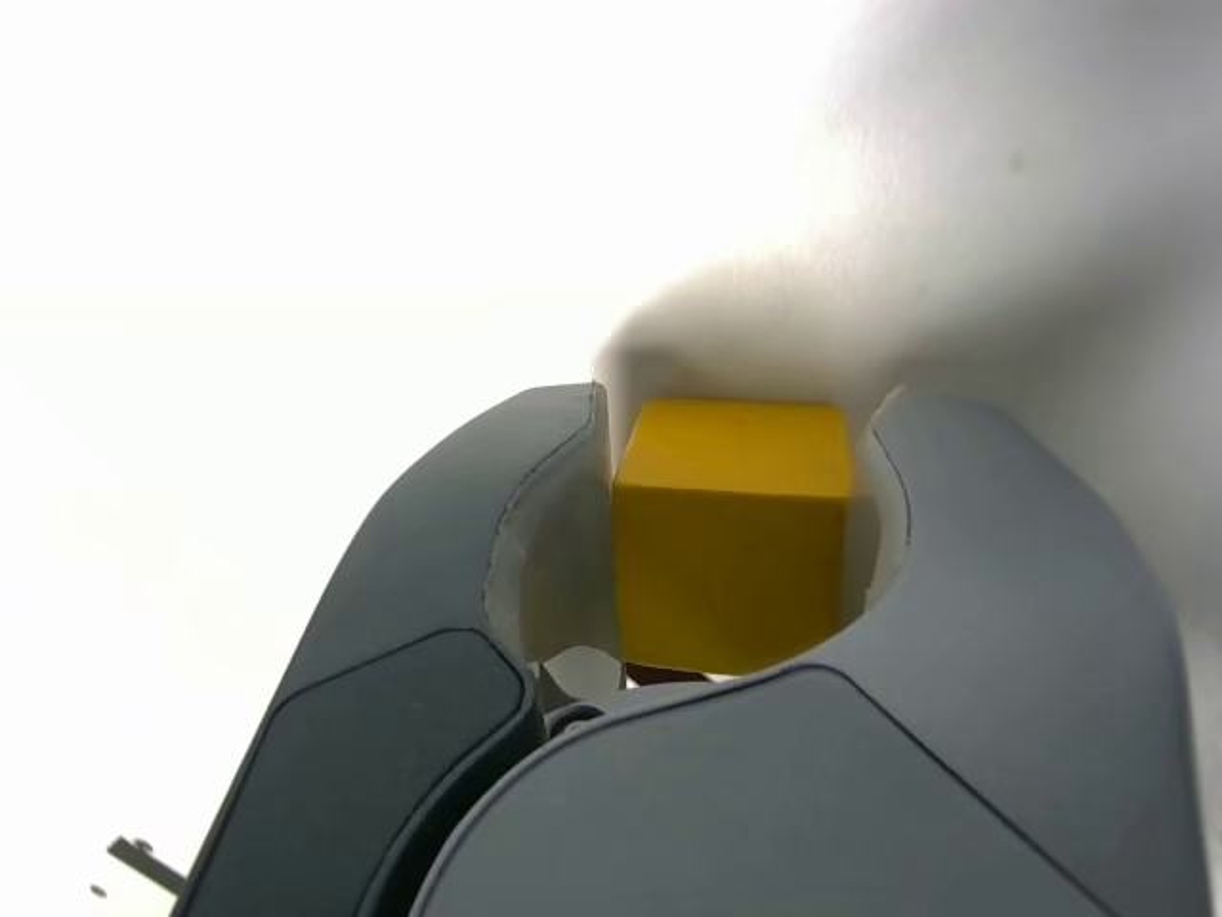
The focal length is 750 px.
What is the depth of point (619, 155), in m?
0.14
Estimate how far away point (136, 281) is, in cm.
17.5
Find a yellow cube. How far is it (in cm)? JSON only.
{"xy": [730, 537], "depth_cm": 12.3}
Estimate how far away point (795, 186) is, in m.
0.13
